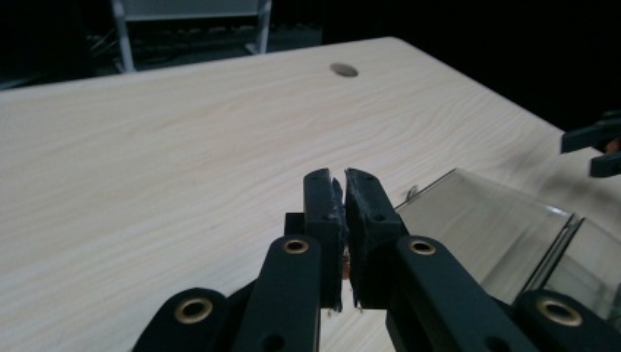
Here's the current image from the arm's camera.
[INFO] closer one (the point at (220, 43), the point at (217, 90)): the point at (217, 90)
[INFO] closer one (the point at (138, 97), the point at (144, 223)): the point at (144, 223)
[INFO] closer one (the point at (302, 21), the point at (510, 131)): the point at (510, 131)
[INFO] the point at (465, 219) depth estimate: 13.1 in
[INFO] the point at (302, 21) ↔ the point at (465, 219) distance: 95.4 in
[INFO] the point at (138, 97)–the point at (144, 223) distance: 7.2 in
